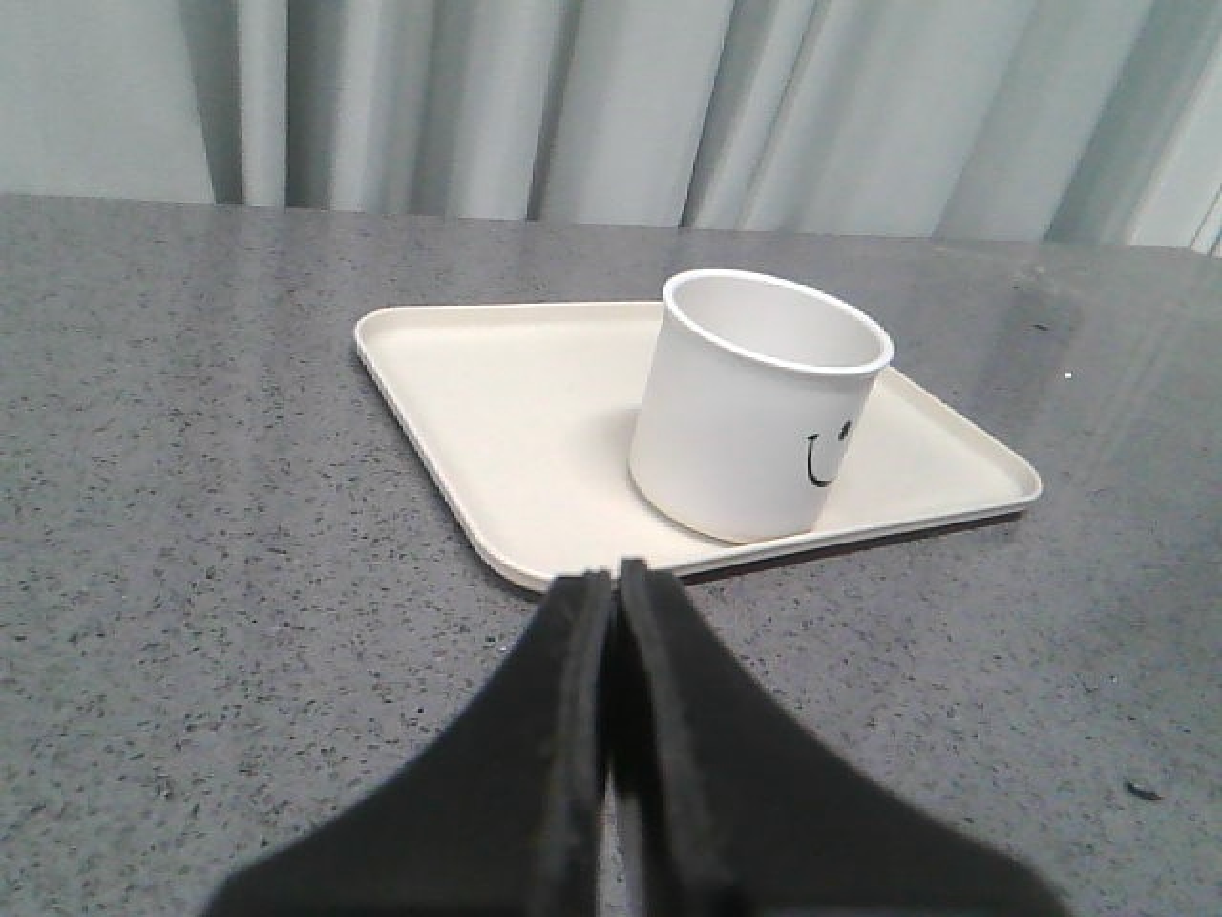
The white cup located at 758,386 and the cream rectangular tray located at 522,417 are 13.6 centimeters apart.
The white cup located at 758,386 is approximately 7.9 centimeters in width.
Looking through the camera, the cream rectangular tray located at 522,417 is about 43.3 centimeters away.
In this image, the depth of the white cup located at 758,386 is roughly 33.6 centimeters.
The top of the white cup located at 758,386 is 8.9 centimeters above the table.
